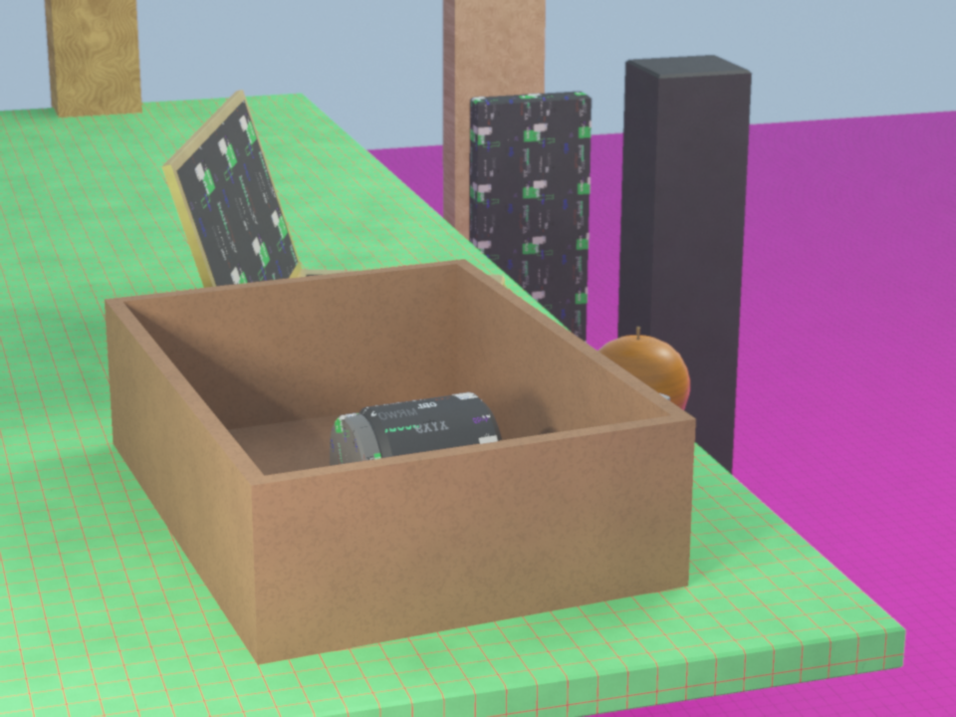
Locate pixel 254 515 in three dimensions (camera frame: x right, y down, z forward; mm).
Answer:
(-134, 94, 1206)

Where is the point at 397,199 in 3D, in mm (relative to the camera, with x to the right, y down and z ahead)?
(-92, -183, 2312)

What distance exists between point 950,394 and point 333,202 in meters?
2.060

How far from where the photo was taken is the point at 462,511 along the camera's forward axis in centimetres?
126.2

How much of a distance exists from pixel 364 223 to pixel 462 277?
59.5cm

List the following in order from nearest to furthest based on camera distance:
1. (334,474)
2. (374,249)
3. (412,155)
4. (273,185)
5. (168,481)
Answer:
1. (334,474)
2. (168,481)
3. (273,185)
4. (374,249)
5. (412,155)

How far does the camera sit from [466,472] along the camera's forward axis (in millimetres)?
1254

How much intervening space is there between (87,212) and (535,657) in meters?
1.163

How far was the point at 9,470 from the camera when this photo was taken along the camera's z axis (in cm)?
153.5

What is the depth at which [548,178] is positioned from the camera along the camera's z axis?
3.062 m

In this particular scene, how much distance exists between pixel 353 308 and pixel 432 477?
39.7 cm

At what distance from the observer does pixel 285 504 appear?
1212 mm

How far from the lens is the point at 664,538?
132.8 cm

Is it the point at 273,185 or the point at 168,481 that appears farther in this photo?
the point at 273,185

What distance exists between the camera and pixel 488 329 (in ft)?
5.235

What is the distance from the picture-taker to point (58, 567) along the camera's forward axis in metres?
1.372

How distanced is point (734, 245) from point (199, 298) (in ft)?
4.524

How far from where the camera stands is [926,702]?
2.825 metres

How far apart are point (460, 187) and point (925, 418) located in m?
1.004

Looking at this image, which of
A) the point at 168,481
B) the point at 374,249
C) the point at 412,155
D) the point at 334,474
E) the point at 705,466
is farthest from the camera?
the point at 412,155

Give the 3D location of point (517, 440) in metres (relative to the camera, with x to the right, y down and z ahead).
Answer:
(0.025, 0.052, 1.270)

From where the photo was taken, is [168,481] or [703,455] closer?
[168,481]

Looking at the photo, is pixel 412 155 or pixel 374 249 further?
pixel 412 155
